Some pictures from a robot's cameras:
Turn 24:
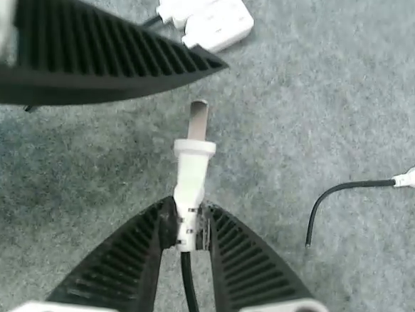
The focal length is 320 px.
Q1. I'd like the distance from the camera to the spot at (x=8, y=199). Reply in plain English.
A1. Somewhere near 8.6 in.

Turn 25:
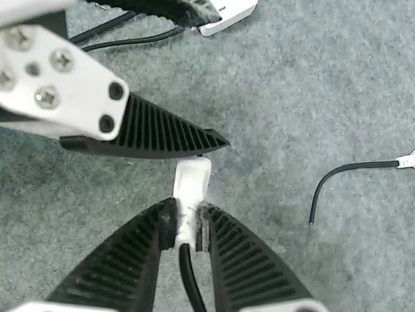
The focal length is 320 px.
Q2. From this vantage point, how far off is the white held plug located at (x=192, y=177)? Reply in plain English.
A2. That's 5.3 in.

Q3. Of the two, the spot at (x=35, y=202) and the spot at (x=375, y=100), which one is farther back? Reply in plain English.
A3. The spot at (x=375, y=100) lies farther out.

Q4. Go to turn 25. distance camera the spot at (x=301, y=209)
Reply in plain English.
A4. About 10.3 in.

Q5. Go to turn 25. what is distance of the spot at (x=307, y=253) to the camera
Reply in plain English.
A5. It's about 10.2 in away.

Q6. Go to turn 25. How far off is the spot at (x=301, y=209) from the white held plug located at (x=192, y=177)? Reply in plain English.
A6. Just about 6.2 in.

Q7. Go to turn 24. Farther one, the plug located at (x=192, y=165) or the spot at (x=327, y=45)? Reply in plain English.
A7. Farther: the spot at (x=327, y=45)

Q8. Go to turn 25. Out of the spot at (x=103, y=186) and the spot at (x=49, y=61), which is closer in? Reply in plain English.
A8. Looks like the spot at (x=49, y=61).

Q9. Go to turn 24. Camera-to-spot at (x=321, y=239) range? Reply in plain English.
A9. 10.4 in from the camera.

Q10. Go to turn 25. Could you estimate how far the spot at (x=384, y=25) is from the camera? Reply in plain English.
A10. I'd say 11.8 in.

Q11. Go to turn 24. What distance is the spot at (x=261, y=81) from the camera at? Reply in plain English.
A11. 10.7 in from the camera.

